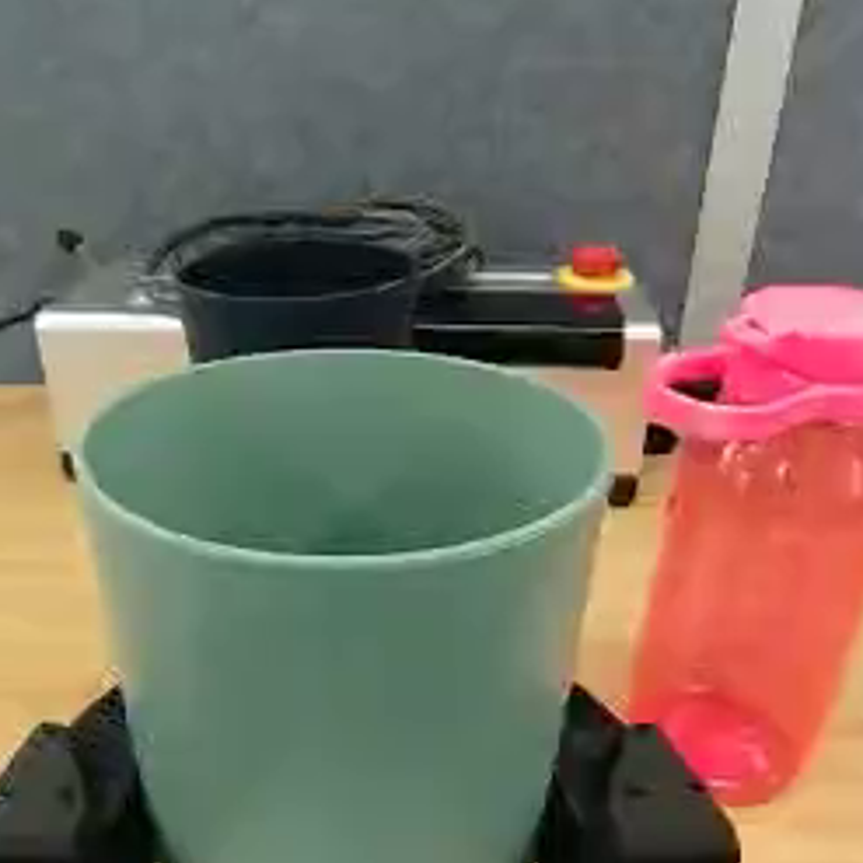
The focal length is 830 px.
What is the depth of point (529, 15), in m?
0.543
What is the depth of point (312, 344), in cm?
27.6
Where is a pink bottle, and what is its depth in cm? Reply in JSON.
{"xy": [784, 414], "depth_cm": 21.8}
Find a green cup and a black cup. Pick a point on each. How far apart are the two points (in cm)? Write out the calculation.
Green cup: at (347, 829), depth ≈ 11.8 cm
Black cup: at (246, 316), depth ≈ 27.0 cm
Difference across the image ≈ 11.8 cm
Depth difference = 27.0 - 11.8 = 15.2 cm
Straight-line distance = √(difference across the image² + depth difference²) = √(11.8² + 15.2²) = 19.2 cm
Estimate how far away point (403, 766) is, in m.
0.113
